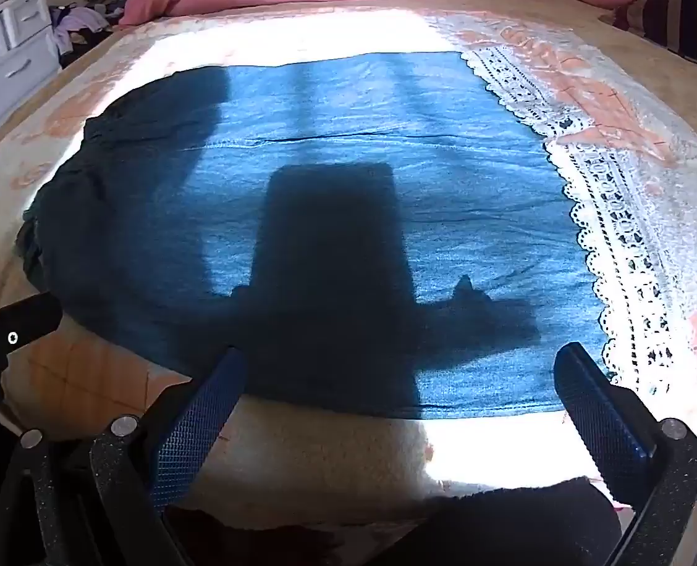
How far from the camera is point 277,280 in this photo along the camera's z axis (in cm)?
20.5

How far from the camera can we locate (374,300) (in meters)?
0.191

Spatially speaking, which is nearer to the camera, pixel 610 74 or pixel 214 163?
pixel 214 163

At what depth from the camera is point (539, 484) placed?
0.140 m

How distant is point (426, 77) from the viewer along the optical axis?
34.8 centimetres

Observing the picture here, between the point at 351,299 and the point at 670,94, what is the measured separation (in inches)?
21.99

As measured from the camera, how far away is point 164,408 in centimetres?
7.9

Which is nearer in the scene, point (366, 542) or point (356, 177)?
point (366, 542)

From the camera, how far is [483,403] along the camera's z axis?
0.159m

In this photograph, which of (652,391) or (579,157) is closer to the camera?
(652,391)

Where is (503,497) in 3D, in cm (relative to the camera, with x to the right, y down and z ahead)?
(6.4, 9.7, 13.8)

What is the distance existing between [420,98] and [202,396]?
325mm

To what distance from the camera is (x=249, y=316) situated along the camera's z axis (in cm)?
19.3

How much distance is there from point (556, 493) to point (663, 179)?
27.0cm

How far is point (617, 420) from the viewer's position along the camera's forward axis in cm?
6.6

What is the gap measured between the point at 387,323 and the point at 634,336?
0.437 ft

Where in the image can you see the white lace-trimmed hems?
[600,221]

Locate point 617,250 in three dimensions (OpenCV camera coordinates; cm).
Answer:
(16.3, -1.6, 19.0)
